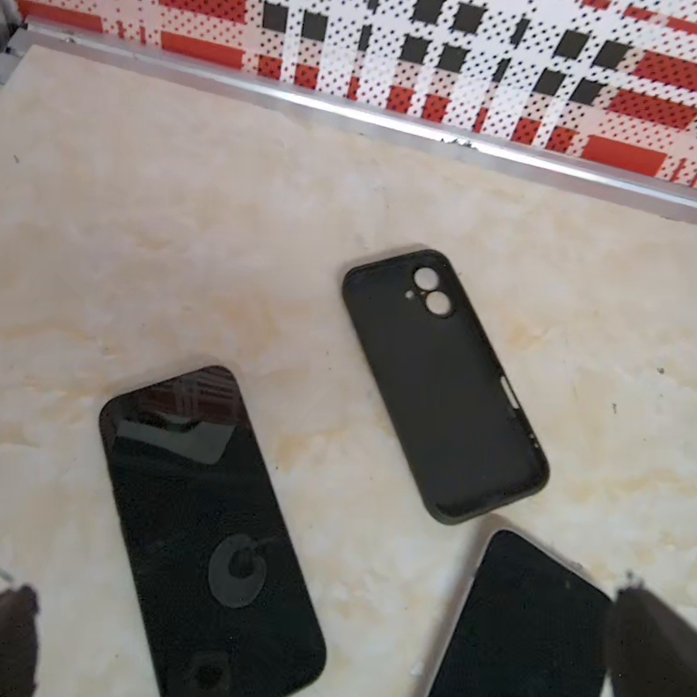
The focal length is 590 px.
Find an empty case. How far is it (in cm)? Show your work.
Pixel: (443, 385)
Edges: (393, 255), (496, 509)
Apparent size = √((496 − 393)² + (509 − 255)²) = 274 px
Real size ≈ 15.4 cm
Depth = focal length × real size ÷ apparent size = 590 × 15.4 ÷ 274 = 33.2 cm
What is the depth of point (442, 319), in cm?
37.1
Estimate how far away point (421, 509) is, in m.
0.312
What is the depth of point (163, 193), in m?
0.388
